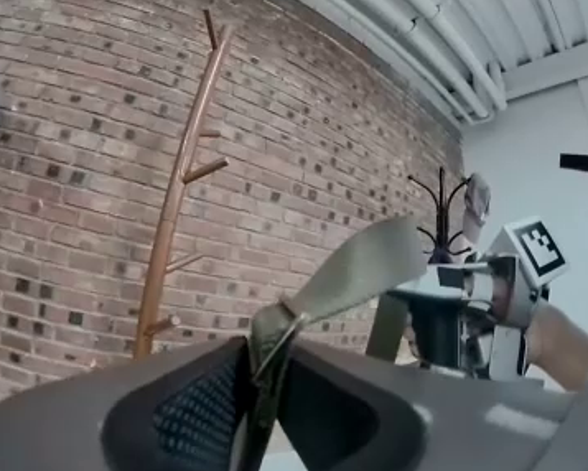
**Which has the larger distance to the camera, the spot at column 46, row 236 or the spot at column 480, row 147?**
The more distant is the spot at column 480, row 147.

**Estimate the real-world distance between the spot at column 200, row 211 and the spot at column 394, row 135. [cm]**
I'd say 114.7 centimetres.

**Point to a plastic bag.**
There isn't a plastic bag in this view.

